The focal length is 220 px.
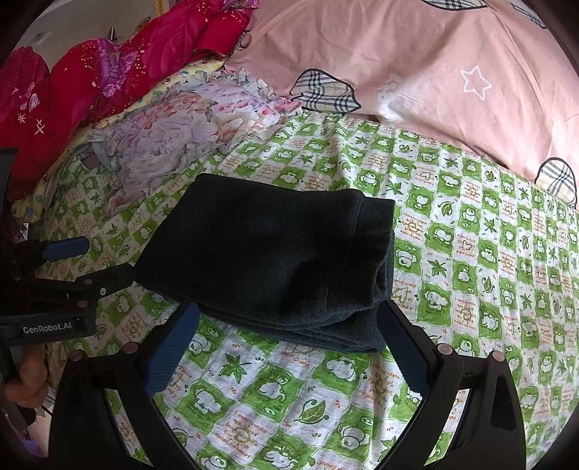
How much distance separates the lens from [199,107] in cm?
38.6

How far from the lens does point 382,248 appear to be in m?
0.15

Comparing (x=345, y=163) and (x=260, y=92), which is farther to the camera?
(x=260, y=92)

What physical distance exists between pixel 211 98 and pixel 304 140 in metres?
0.23

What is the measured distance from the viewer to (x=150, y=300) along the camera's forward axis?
0.22 meters

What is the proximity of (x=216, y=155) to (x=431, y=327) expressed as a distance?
0.43m

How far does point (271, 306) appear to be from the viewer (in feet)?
0.51

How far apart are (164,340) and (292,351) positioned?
13.1 cm

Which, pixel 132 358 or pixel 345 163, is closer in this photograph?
pixel 132 358

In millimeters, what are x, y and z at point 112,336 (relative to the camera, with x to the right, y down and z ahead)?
(-202, 114, 180)

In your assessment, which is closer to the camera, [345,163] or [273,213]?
[273,213]

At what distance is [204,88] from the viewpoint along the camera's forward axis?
0.41 m

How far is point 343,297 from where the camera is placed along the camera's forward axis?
0.437 ft

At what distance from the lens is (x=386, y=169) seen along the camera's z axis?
11.65 inches

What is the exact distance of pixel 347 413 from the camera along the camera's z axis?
132mm

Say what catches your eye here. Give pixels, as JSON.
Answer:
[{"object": "pink duvet", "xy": [416, 62]}, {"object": "checked sheet", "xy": [489, 253]}]

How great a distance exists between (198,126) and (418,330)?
45.7cm

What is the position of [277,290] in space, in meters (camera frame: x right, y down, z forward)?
(-0.007, 0.039, 0.162)
